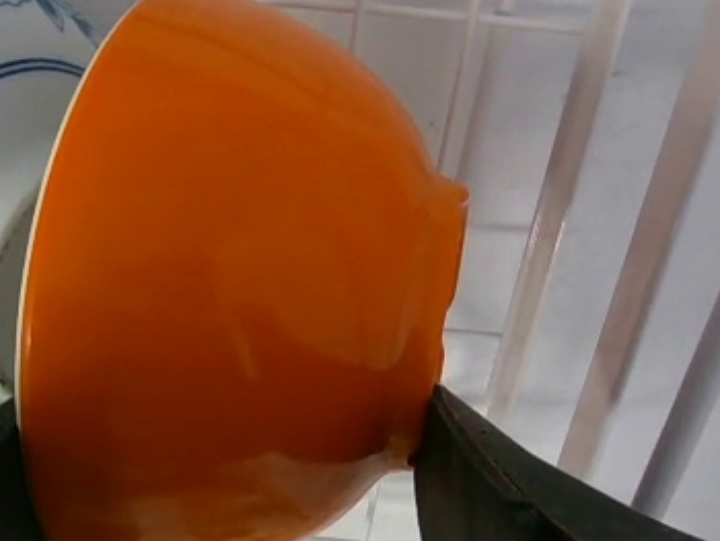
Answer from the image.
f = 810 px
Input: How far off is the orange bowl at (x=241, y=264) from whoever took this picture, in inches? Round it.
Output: 4 inches
